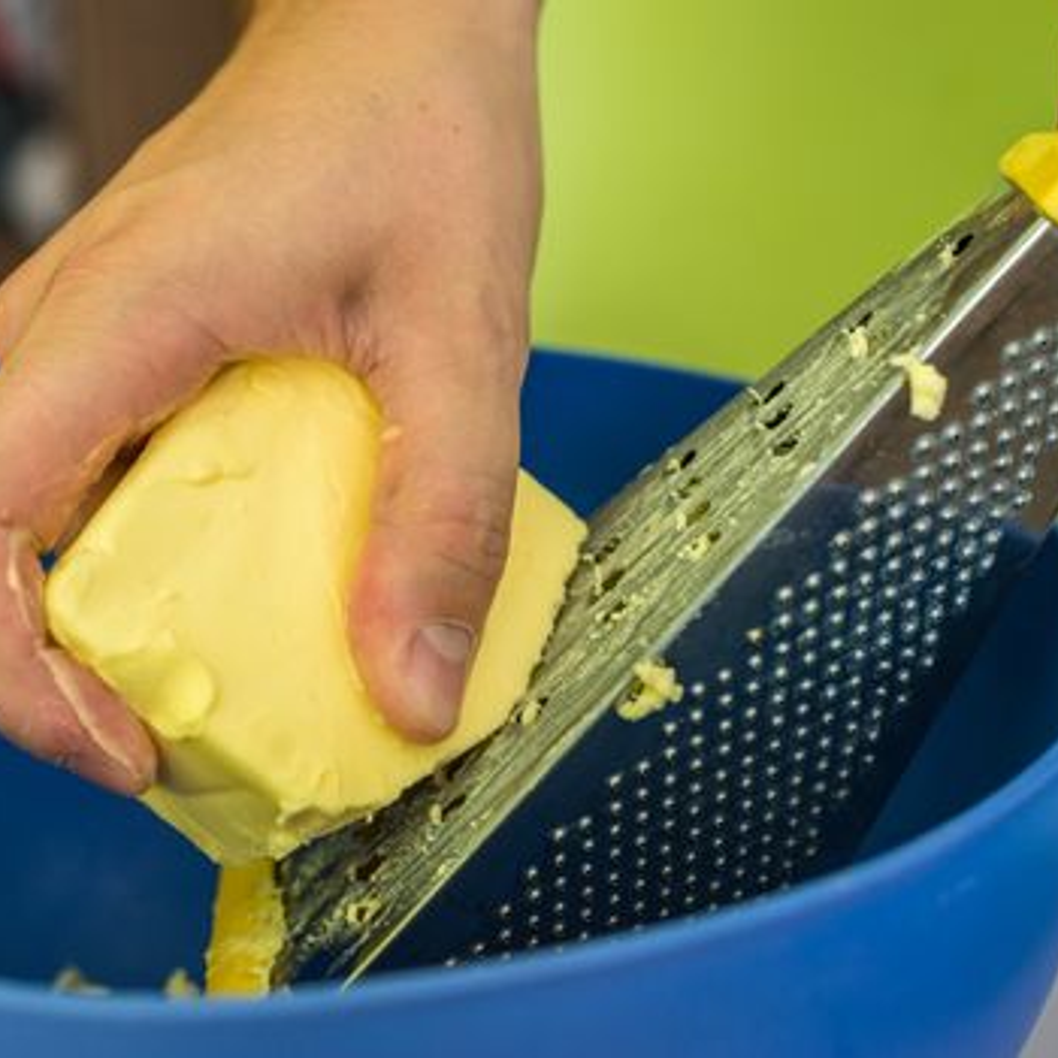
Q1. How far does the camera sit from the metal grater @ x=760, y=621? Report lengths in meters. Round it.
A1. The metal grater @ x=760, y=621 sits about 0.49 m away.

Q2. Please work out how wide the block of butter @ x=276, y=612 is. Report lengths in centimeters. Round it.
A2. 8 cm

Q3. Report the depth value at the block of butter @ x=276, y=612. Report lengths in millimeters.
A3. Looks like 485 mm.

